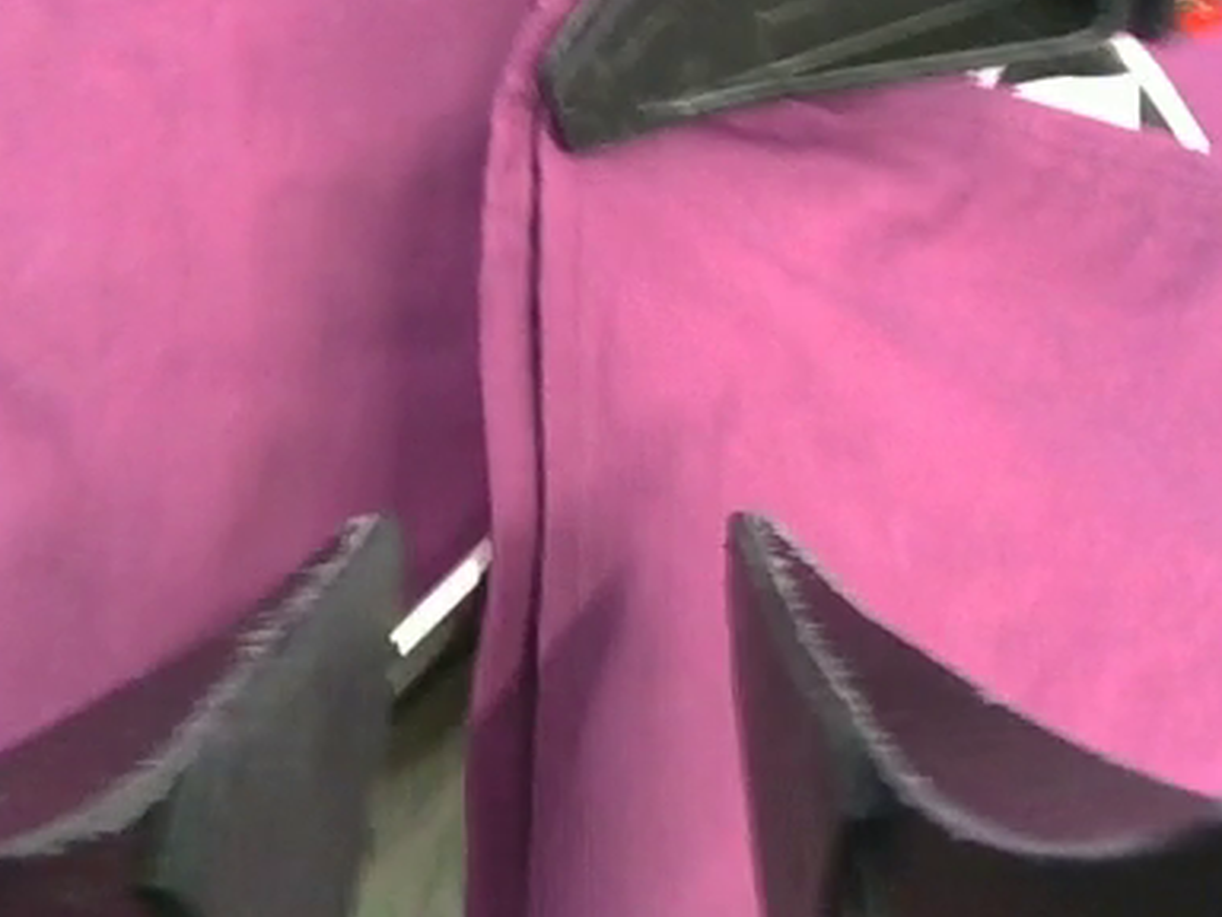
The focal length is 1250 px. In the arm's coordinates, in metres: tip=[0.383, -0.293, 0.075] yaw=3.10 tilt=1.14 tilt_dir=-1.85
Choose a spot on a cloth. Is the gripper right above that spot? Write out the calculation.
Cloth: at (1128, 412)
Going straight down, the gripper lands at: (485, 546)
Offset right in the image ≈ 0.122 m
Offset up in the image ≈ 0.027 m
Image right, in the arm's axes = (cos(yaw), sin(yaw)) = (cos(3.10), sin(3.10)) = (-0.999, 0.042)
Image up, in the arm's axes = (-sin(yaw), cos(yaw)) = (-0.042, -0.999)
Move = offset right · image right + offset up · image up = 0.122 · (-0.999, 0.042) + 0.027 · (-0.042, -0.999) = (-0.123, -0.022) m
New position = tip + move = (0.383, -0.293) + (-0.123, -0.022) = (0.260, -0.315) m
Distance to move = √((-0.123)² + (-0.022)²) = 0.125 m
Lined up (within 0.02 m)? 0.125 ≥ 0.02, so no
